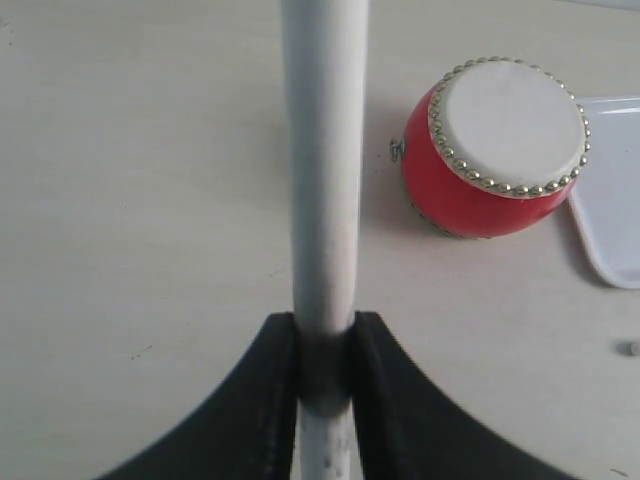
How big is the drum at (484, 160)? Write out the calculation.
True span ≈ 14.6 cm
Endpoints: (437, 226), (548, 73)
Span in the image = √((548 - 437)² + (226 - 73)²) = 189 px
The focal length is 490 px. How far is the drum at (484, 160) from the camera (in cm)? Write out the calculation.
Depth = focal length · true span / span in the image = 490 · 14.6 / 189 = 37.9 cm
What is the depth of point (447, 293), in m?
0.42
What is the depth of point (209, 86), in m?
0.49
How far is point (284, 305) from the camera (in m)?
0.41
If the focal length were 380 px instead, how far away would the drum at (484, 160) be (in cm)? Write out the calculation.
Depth = focal length · true span / span in the image = 380 · 14.6 / 189 = 29.4 cm
